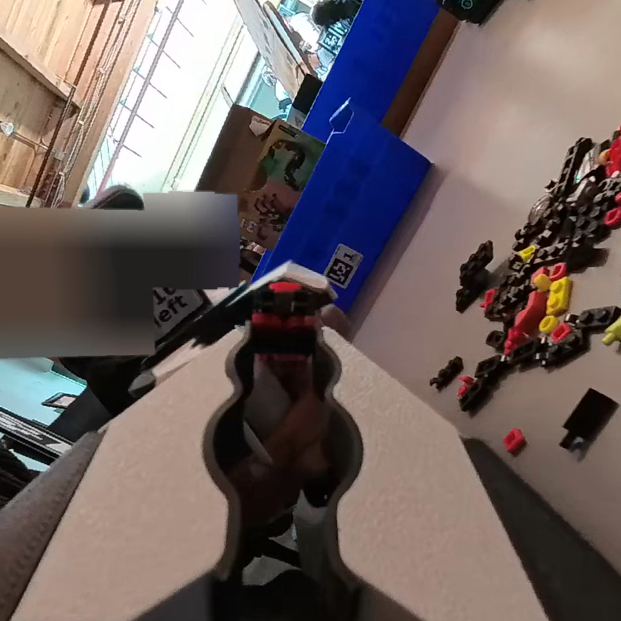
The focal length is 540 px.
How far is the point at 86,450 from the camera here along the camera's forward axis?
0.087 m

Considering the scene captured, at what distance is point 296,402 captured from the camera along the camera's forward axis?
26.6cm

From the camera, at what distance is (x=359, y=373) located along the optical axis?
11.1cm

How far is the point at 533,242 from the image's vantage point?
29.3cm

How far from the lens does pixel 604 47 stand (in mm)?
335

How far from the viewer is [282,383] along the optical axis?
25.9 centimetres
